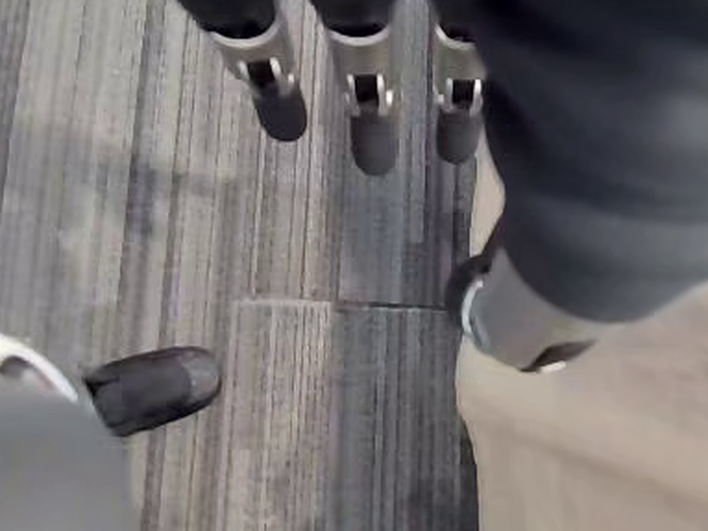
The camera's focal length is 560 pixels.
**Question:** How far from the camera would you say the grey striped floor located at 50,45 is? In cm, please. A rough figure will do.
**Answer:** 54 cm

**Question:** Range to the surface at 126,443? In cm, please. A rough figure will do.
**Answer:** 53 cm

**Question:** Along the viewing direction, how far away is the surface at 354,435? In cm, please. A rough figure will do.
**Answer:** 58 cm

